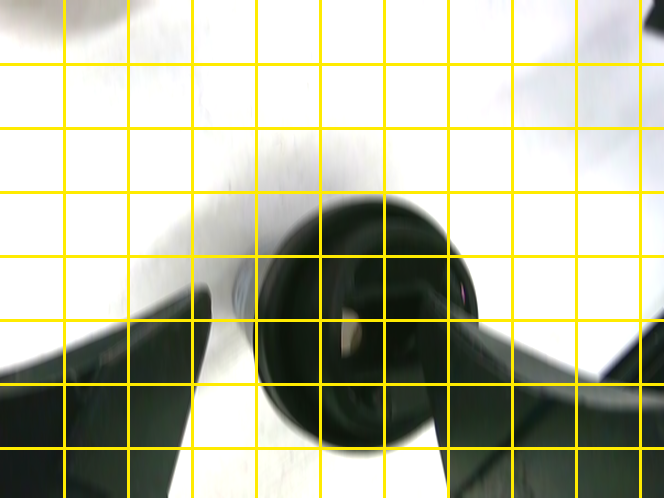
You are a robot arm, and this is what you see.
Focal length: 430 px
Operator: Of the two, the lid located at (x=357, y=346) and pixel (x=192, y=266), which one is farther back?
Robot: pixel (x=192, y=266)
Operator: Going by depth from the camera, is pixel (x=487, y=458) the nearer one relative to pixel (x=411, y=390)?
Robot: yep
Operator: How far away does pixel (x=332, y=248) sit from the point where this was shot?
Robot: about 5.3 in
